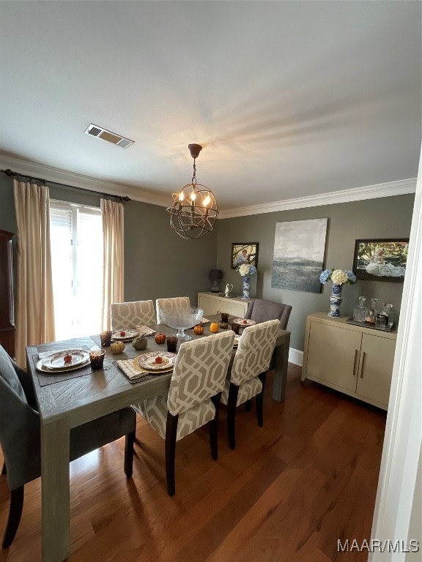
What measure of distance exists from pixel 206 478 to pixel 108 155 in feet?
9.15

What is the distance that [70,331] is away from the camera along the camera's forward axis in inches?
118

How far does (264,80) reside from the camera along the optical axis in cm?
116

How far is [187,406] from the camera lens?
1.41 meters

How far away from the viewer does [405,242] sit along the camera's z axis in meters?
2.46

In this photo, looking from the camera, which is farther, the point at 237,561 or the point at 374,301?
the point at 374,301

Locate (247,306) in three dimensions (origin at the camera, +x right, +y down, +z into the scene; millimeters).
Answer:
(562, 384, 3422)

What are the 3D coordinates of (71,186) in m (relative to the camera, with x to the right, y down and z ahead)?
(-1.72, -1.16, 2.79)

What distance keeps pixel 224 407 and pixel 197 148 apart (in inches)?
97.4

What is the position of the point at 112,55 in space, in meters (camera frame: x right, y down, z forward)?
(-0.46, -1.07, 1.06)

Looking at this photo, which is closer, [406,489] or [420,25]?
[406,489]

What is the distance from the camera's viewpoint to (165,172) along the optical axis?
2.50m

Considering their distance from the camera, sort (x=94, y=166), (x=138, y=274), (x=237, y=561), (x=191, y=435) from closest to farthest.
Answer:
(x=237, y=561), (x=191, y=435), (x=94, y=166), (x=138, y=274)

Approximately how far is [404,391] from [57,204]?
3.47m

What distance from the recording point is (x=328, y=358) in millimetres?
2596

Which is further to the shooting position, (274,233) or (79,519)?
(274,233)

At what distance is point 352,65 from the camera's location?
3.47ft

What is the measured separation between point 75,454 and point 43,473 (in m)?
0.22

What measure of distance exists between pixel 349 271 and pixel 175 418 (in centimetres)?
245

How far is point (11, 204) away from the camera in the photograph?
2471mm

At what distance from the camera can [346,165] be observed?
2.12 meters

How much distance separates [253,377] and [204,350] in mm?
805

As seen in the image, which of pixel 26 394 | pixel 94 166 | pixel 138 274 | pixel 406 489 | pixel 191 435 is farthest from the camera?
pixel 138 274
